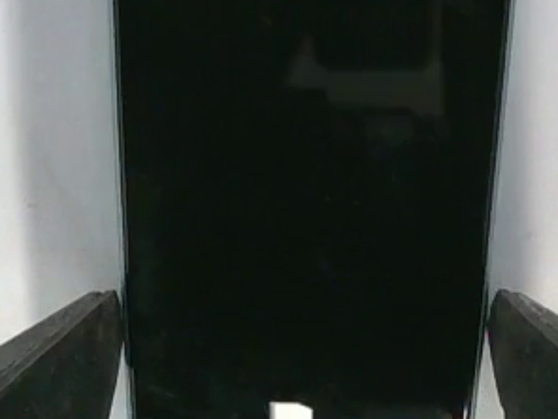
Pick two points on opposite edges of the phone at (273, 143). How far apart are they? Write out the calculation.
Actual span ≈ 6.9 cm
Edges: (121, 143), (494, 143)
Span in the image = 494 - 121 = 373 px
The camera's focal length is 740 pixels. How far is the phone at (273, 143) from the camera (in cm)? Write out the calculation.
Depth = focal length * actual span / span in the image = 740 * 6.9 / 373 = 13.7 cm
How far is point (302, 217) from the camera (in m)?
0.140
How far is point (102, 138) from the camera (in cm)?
14.3
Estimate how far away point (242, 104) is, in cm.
13.5
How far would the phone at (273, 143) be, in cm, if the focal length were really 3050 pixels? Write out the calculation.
Depth = focal length * actual span / span in the image = 3050 * 6.9 / 373 = 56.4 cm
